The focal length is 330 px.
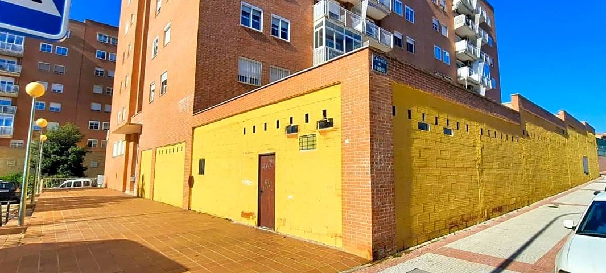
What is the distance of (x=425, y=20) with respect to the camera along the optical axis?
1107 inches

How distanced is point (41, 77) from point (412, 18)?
156ft

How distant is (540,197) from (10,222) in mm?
20280

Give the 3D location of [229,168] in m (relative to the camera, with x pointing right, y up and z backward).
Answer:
(-2.40, -1.02, -11.12)

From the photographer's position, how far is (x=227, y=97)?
1527 cm

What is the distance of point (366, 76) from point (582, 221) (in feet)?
13.6

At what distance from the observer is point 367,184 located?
6.30 meters

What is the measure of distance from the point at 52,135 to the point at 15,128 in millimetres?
10075

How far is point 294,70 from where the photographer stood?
1799cm

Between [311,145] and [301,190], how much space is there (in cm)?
109

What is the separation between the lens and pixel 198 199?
13.2 meters

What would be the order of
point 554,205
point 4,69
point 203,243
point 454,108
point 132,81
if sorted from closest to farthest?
point 203,243 < point 454,108 < point 554,205 < point 132,81 < point 4,69

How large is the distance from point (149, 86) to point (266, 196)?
15.2 metres

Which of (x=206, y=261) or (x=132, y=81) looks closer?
(x=206, y=261)

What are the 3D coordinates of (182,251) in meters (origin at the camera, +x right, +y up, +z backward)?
(-2.45, -2.34, -7.09)

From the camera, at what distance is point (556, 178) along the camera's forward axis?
16.7 metres

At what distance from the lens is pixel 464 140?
9528 millimetres

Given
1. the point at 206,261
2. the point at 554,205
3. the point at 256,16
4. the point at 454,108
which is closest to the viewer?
the point at 206,261

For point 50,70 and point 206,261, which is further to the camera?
point 50,70

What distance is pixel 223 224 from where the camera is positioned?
10129mm

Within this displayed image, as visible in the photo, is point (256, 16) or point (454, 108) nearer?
point (454, 108)

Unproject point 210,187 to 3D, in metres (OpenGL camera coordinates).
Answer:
(-3.29, -1.82, -12.29)

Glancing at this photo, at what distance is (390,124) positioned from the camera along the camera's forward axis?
6905 millimetres
